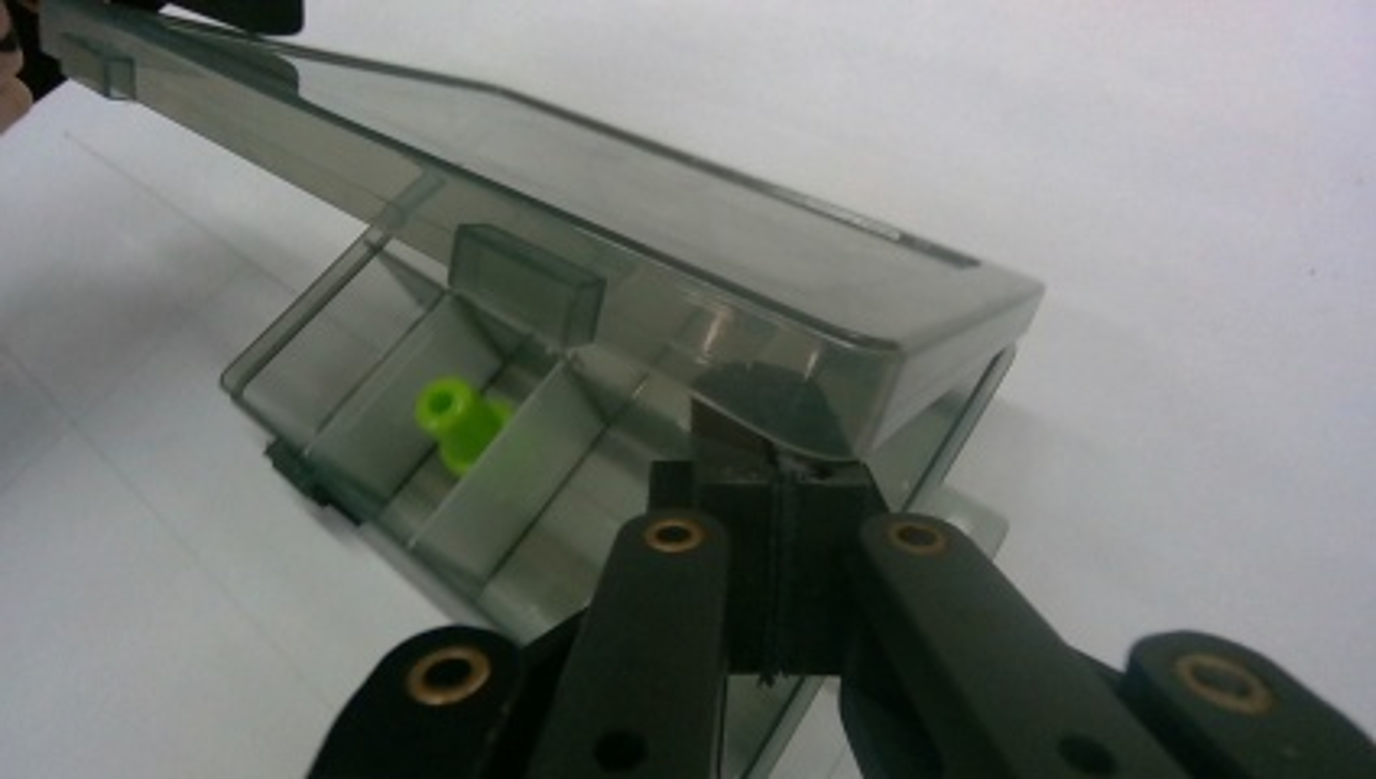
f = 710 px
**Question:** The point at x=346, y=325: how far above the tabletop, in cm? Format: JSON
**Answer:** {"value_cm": 2.4}

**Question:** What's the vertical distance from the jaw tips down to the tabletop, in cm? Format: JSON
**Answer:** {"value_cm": 9.8}

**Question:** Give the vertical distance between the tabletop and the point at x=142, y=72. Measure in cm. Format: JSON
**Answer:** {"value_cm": 12.0}

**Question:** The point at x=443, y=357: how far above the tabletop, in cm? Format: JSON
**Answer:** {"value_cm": 2.8}

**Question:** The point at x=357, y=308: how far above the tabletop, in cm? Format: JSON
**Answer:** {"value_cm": 2.5}

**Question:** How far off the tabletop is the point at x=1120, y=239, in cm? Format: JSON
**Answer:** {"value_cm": 0.0}

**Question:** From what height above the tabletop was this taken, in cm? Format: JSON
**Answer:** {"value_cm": 19.9}

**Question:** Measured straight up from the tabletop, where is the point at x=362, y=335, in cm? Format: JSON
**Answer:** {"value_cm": 1.5}

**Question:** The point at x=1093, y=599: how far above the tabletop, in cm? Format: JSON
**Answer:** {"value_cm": 0.0}

